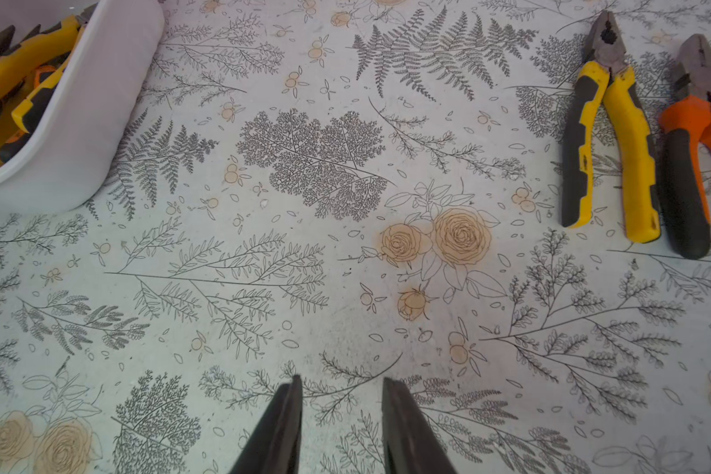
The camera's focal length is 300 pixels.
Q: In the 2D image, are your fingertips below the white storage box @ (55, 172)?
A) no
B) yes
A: B
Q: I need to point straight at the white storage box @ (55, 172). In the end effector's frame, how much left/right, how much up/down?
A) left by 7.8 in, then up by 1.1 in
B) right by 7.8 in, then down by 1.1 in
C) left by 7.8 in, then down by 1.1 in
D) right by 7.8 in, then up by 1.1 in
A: A
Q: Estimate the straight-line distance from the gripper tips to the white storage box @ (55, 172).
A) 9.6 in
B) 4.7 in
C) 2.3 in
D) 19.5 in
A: A
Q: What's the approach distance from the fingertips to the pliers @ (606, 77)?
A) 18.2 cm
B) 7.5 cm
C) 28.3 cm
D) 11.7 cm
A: A
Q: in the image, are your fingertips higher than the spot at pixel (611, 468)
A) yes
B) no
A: A
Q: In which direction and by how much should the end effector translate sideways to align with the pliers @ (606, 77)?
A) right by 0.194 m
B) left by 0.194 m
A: A
